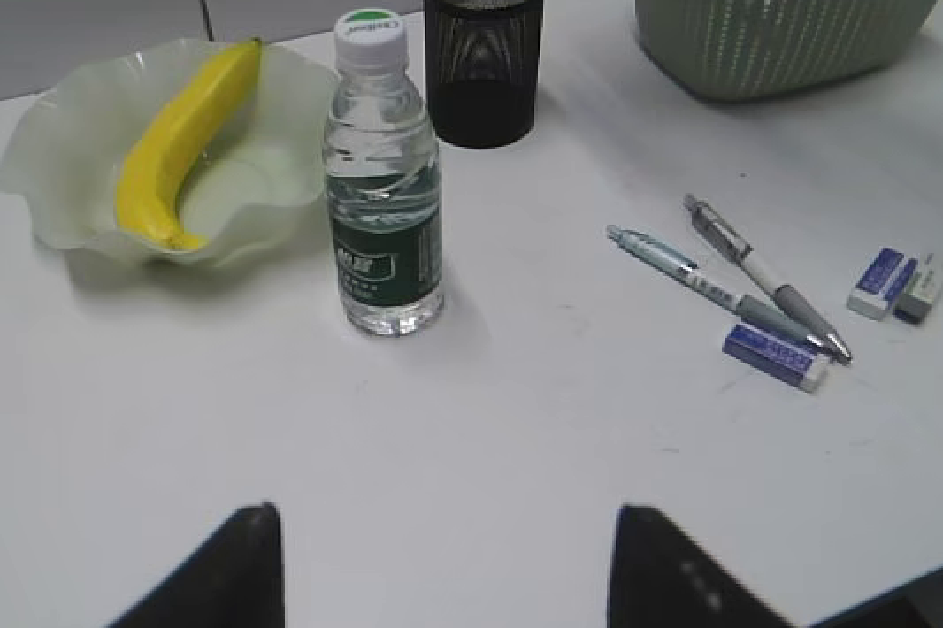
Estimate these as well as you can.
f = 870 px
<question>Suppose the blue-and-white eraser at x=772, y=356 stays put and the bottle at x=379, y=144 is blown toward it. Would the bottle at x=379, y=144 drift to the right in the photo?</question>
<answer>Yes</answer>
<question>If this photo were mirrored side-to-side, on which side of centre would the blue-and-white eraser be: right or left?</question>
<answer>Left</answer>
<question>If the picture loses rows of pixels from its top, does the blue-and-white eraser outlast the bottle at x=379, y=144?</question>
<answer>Yes</answer>
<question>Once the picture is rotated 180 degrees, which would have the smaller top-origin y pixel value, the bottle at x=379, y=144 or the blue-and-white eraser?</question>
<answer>The blue-and-white eraser</answer>
